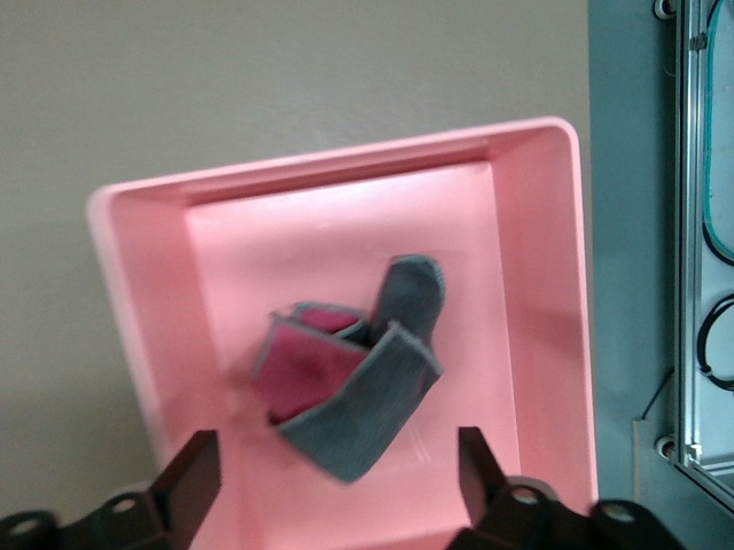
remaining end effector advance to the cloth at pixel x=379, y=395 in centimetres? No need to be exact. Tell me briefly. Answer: 13 centimetres forward.
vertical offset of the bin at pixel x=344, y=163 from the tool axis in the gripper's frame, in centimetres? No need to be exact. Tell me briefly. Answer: The gripper should go 11 centimetres up.
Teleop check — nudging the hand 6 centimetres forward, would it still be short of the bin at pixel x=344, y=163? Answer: yes
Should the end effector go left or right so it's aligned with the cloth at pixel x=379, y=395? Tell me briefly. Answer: Looks like right.
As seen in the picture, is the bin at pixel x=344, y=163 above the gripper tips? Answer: Yes.
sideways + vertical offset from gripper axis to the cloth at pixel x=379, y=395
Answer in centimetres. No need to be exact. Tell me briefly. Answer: Go 2 centimetres right and 3 centimetres down.
